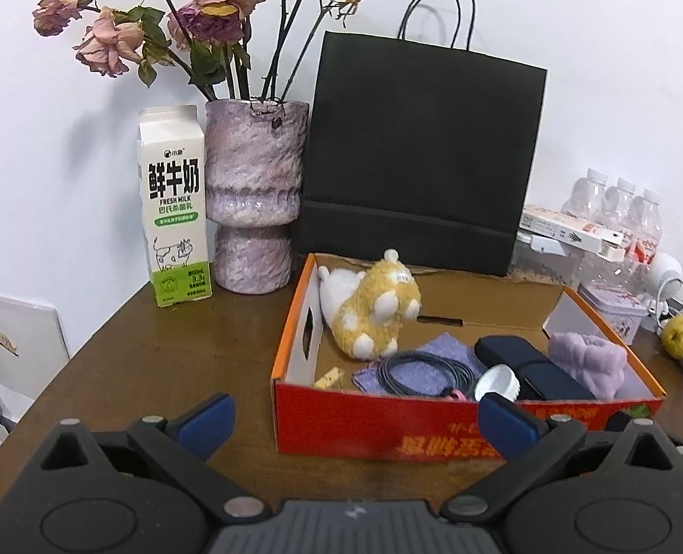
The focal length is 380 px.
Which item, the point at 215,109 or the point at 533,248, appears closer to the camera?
the point at 215,109

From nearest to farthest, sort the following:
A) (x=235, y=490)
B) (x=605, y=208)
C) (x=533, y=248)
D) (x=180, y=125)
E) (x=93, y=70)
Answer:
(x=235, y=490) → (x=93, y=70) → (x=180, y=125) → (x=533, y=248) → (x=605, y=208)

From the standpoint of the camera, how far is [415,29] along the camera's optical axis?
1.419ft

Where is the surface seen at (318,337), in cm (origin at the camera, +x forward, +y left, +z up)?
(38.5, 2.4, -6.2)

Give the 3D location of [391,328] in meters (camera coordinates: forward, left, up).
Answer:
(0.344, -0.045, -0.047)

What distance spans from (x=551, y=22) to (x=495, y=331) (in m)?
0.458

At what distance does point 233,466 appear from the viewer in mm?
241

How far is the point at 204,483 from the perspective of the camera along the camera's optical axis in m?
0.063

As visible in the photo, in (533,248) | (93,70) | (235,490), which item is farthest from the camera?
(533,248)

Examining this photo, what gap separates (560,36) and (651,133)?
0.730 ft

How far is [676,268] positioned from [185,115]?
76.3 centimetres

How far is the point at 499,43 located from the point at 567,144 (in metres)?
0.179

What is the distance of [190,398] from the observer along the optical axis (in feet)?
0.981

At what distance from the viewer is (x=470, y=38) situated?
42.0 centimetres

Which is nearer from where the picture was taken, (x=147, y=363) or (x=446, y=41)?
(x=147, y=363)

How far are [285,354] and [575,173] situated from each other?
1.657 ft

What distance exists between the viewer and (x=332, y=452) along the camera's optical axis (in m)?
0.251

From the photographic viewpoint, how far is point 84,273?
0.617 meters

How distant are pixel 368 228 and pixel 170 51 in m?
0.307

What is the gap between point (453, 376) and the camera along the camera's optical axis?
34.9 cm

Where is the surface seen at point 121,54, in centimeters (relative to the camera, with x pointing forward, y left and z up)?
(27.5, 21.2, 21.7)

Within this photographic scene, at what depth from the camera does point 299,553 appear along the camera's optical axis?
45 mm
